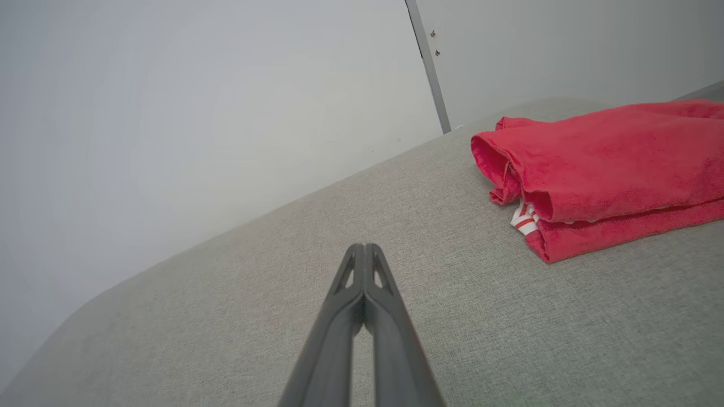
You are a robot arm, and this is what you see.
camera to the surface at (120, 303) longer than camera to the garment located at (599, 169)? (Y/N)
Y
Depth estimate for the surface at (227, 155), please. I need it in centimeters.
approx. 60.5 cm
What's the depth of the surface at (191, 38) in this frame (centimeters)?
approx. 50.8 cm
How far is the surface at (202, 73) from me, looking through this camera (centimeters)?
approx. 53.4 cm
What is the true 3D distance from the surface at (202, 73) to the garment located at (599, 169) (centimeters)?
approx. 64.3 cm
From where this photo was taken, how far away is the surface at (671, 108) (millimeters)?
approx. 218 mm
